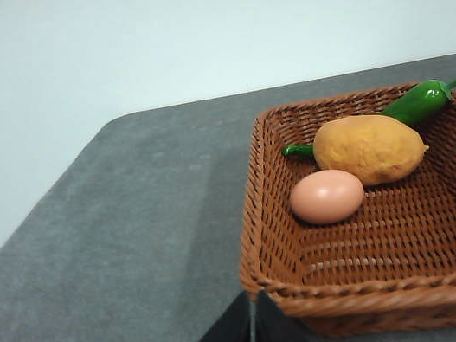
(1) Tell me the distance between the orange-yellow lumpy fruit at (369, 150) and the small green pepper at (417, 101). (in m) Number only.
Solution: 0.086
(2) Tell me the distance between the camera and the beige egg at (326, 196). (in m) Number only.
Solution: 0.302
(3) Is the beige egg at (326, 196)'s width under 0.06 meters? (yes/no)
Solution: yes
(4) How long is the beige egg at (326, 196) from one end to the other (m)? Number only.
Solution: 0.059
